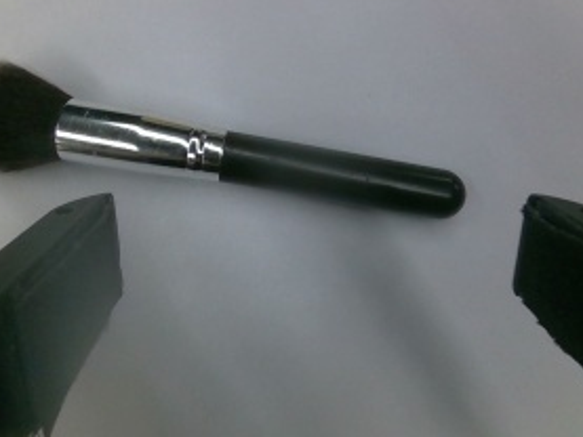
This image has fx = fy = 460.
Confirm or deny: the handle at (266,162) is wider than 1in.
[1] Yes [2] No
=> 2
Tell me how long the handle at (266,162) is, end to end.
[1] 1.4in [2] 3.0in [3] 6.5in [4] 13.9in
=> 2
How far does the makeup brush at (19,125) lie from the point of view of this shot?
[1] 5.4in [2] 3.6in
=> 1
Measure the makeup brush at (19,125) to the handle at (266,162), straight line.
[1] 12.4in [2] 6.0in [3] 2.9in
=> 3
